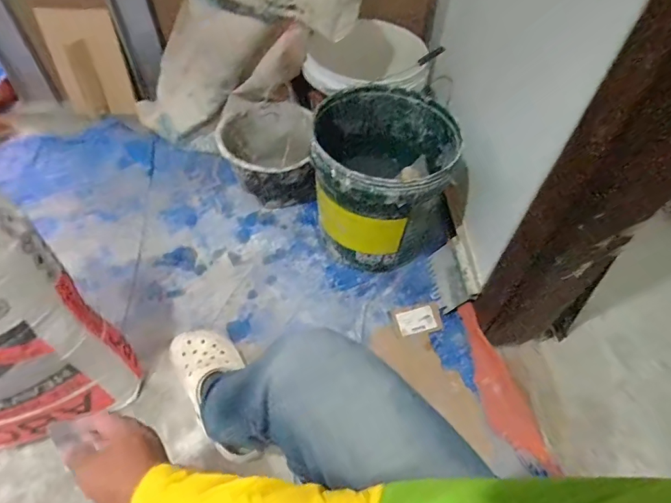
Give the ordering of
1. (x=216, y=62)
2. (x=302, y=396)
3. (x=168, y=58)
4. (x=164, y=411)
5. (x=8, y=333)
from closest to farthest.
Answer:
(x=302, y=396)
(x=8, y=333)
(x=164, y=411)
(x=216, y=62)
(x=168, y=58)

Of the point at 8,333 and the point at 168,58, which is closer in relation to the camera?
the point at 8,333

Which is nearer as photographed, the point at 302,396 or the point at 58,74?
the point at 302,396

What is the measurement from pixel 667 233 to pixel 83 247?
1.784m

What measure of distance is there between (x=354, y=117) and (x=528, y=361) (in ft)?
2.141

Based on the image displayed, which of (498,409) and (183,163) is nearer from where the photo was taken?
(498,409)

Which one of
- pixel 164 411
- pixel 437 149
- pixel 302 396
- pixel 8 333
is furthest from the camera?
pixel 437 149

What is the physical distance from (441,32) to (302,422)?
1.114 meters

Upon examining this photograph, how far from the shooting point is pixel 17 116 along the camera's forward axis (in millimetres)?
1398

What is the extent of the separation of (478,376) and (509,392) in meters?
0.067

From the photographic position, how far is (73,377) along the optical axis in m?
0.684

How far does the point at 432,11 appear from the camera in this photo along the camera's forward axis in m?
1.127

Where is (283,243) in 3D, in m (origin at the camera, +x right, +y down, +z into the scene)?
(-0.124, -0.020, 1.032)

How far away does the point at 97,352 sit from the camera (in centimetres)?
71.9

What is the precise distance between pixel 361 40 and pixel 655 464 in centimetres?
123.8

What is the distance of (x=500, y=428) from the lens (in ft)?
2.743

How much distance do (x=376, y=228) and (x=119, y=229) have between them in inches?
26.42

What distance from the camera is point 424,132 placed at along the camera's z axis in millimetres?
923

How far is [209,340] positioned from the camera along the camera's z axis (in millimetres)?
853

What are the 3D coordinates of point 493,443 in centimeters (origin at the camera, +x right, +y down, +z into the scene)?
(30.6, 37.1, 80.5)

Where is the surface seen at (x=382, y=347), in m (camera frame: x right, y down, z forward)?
(0.104, 0.207, 0.913)

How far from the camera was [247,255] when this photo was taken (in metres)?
1.032

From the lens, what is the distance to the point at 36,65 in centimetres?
134.2
